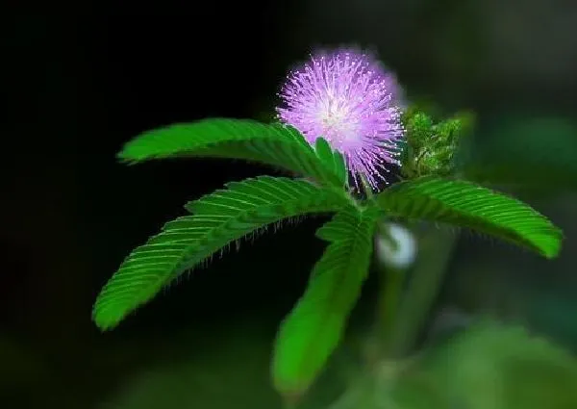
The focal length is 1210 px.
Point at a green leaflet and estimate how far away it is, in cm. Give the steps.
Pixel: (207, 236)
Endpoints: (93, 309), (343, 191)
Apparent span = sqrt((343 - 93)**2 + (309 - 191)**2) = 276 px
True span ~ 3.8 cm
Distance = focal length * true span / apparent span = 1210 * 3.8 / 276 = 16.7 cm
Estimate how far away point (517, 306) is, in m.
0.23
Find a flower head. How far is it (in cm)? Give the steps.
Pixel: (346, 110)
Endpoints: (305, 63), (395, 163)
Apparent span = sqrt((395 - 305)**2 + (163 - 63)**2) = 135 px
True span ~ 2.0 cm
Distance = focal length * true span / apparent span = 1210 * 2.0 / 135 = 17.9 cm
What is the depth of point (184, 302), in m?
0.23
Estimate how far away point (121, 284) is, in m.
0.17
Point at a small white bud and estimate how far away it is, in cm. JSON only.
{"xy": [399, 250], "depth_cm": 20.2}
